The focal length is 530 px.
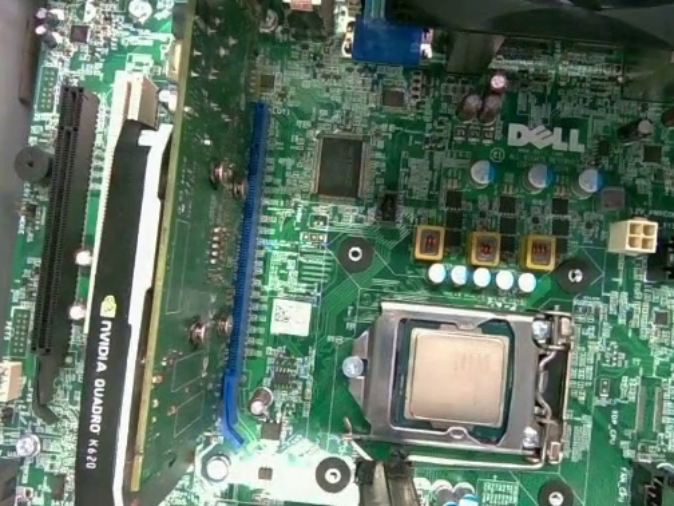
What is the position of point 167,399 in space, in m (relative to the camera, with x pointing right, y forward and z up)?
(-0.038, 0.120, -0.033)

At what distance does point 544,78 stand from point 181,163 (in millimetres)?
132

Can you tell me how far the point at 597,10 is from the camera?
0.127 m

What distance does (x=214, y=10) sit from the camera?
12.6 centimetres

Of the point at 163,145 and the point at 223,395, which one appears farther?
the point at 223,395

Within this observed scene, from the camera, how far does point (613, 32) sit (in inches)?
5.13

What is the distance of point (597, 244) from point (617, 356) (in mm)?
39

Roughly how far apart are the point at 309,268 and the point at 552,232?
0.084m

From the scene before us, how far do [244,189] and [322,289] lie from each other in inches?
1.75

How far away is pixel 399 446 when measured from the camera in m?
0.173

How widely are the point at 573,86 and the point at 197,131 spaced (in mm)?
132

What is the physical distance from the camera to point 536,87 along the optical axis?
0.182m

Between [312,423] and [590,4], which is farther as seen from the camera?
[312,423]

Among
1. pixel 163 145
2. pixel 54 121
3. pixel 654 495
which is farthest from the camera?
pixel 54 121

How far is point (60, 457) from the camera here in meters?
0.181

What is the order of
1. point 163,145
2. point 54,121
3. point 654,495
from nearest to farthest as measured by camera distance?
point 163,145 < point 654,495 < point 54,121

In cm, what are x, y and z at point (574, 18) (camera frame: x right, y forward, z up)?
(5.9, 12.9, 5.8)

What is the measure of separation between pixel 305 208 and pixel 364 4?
7.0 cm

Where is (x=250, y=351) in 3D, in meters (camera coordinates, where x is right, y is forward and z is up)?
(-0.029, 0.182, -0.034)

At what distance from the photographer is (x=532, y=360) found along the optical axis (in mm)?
173

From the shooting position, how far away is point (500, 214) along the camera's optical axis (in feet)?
0.590

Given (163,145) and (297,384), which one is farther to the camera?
(297,384)

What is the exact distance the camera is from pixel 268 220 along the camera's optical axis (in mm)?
184
